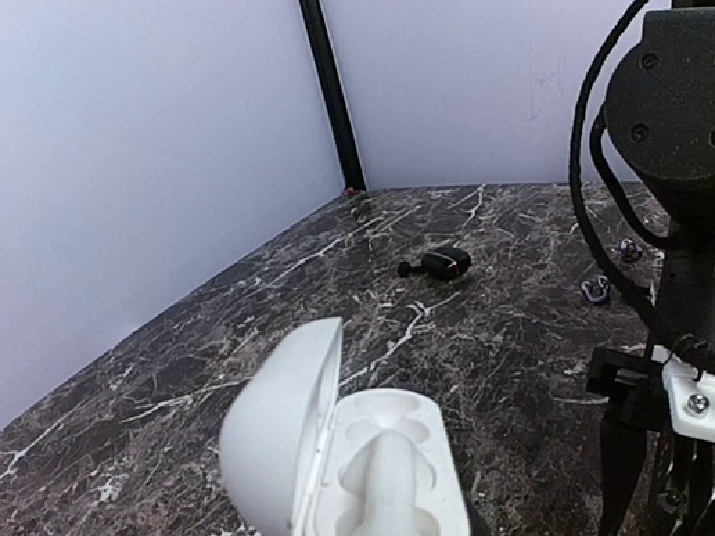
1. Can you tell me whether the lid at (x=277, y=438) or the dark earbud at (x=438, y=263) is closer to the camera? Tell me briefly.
the lid
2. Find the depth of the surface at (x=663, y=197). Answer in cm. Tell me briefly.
About 13.1 centimeters.
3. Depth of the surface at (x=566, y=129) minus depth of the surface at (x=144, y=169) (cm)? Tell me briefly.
9.9 centimeters farther.
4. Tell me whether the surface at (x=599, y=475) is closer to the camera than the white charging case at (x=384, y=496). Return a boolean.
False
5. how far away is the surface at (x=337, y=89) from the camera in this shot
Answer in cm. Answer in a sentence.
I'd estimate 93.3 centimeters.
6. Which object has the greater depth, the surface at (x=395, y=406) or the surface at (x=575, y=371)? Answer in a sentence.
It's the surface at (x=575, y=371).
